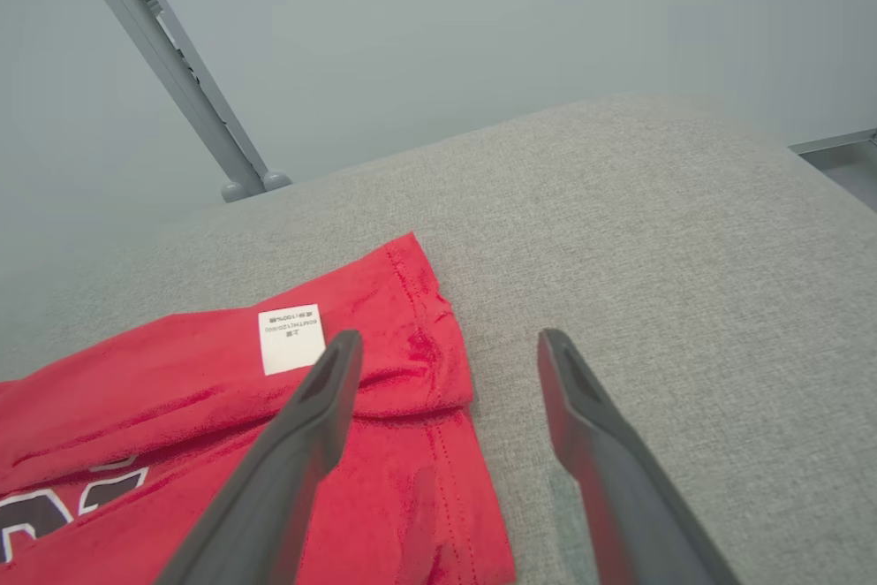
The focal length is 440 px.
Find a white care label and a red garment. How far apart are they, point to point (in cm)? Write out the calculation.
White care label: at (290, 327), depth ≈ 19.5 cm
Red garment: at (161, 400), depth ≈ 19.0 cm
Difference in the image plane ≈ 6.4 cm
Depth difference = 19.5 − 19.0 = 0.5 cm
Straight-line distance = √(difference in the image plane² + depth difference²) = √(6.4² + 0.5²) = 6.4 cm
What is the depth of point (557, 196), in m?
0.26
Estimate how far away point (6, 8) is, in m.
0.48
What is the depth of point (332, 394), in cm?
8.5
